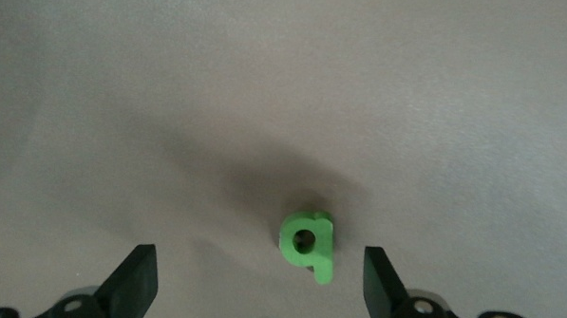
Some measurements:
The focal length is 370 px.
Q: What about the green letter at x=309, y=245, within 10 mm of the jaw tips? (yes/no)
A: no
